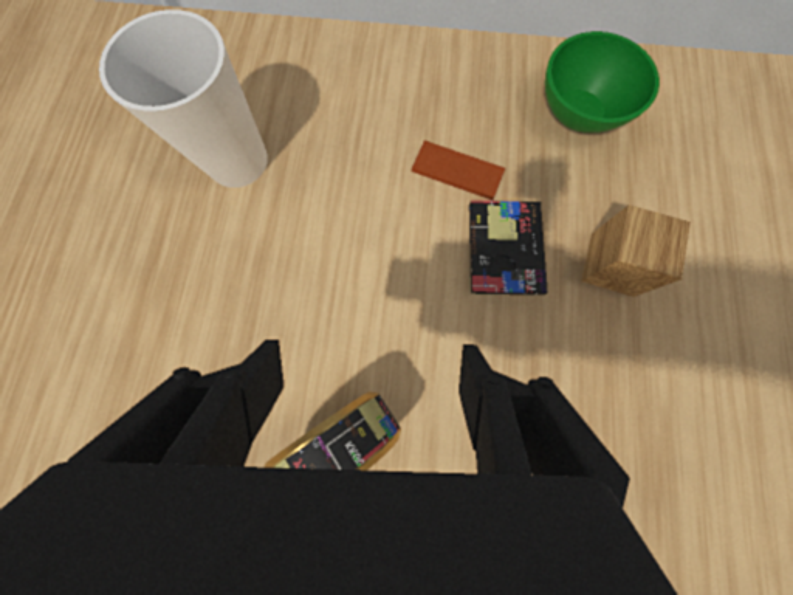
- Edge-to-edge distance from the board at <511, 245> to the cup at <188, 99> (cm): 18.7 cm
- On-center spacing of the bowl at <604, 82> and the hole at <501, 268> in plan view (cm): 18.2 cm
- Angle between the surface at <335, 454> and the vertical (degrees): 78 degrees
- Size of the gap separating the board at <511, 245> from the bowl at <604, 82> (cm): 7.0 cm
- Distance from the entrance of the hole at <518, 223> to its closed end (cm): 0.3 cm
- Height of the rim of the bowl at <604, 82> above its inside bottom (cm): 3.7 cm
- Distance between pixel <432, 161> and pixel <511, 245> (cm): 10.4 cm
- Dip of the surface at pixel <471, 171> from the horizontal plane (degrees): 0 degrees
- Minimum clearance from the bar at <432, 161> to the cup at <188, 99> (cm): 13.2 cm
